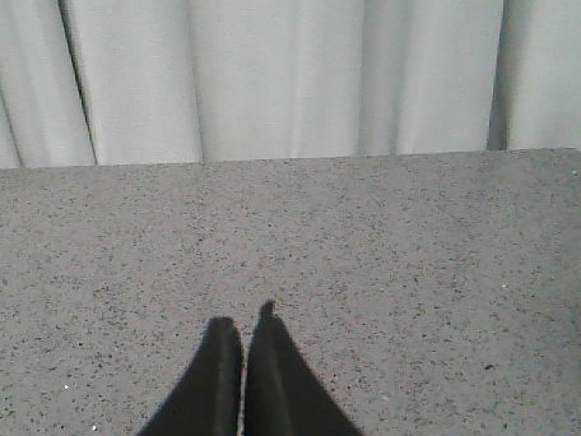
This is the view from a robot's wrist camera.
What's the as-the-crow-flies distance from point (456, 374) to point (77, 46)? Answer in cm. 39.7 centimeters
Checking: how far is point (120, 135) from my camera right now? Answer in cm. 58.0 centimeters
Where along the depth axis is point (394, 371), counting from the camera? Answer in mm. 420 millimeters
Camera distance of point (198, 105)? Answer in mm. 603 millimeters
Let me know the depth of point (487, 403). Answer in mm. 405 millimeters
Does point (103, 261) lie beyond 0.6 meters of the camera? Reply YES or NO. NO
